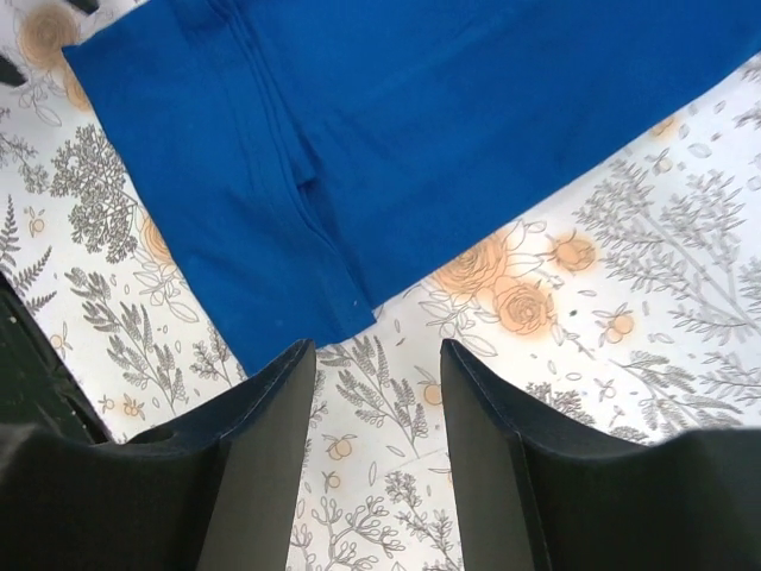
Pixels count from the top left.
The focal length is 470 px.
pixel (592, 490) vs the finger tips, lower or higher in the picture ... lower
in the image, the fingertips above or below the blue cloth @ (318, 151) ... below
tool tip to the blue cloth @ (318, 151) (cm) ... 14.7
